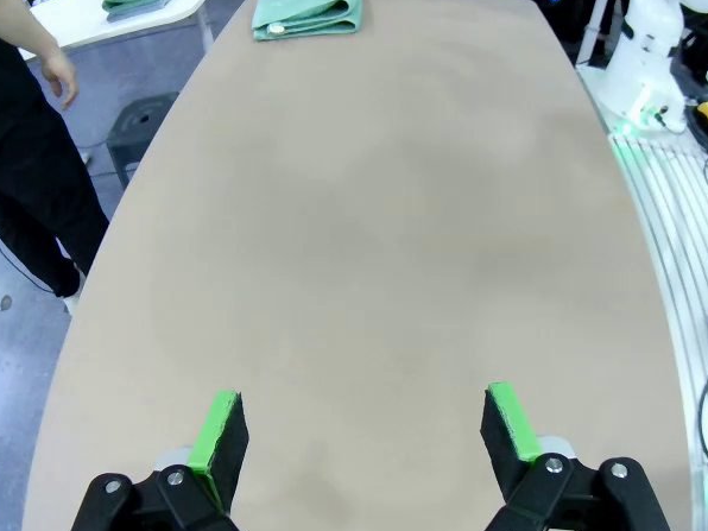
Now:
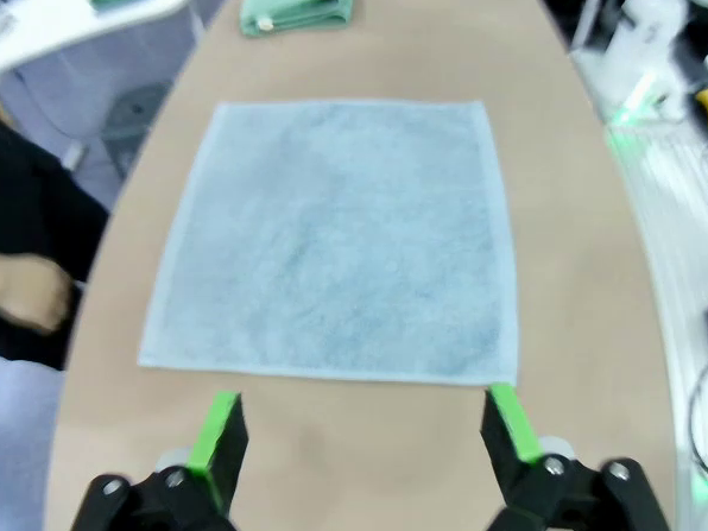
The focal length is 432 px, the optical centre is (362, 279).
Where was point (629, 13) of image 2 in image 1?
[628, 22]
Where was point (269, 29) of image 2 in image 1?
[279, 32]
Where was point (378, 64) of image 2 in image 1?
[387, 67]
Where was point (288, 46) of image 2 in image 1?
[298, 49]
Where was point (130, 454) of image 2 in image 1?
[121, 439]
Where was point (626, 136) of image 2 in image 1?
[630, 146]
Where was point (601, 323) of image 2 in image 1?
[612, 314]
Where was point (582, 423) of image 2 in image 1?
[596, 413]
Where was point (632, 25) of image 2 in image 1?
[631, 34]
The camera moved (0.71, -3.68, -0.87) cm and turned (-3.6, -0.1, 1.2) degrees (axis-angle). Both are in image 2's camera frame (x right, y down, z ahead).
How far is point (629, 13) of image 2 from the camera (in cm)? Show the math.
Match in image 1: (628, 22)
Lens distortion: too large to triangulate
Estimated depth ~ 54.9 cm
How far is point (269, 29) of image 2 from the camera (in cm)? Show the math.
Match in image 1: (279, 32)
Lens distortion: too large to triangulate
Estimated depth ~ 59.5 cm
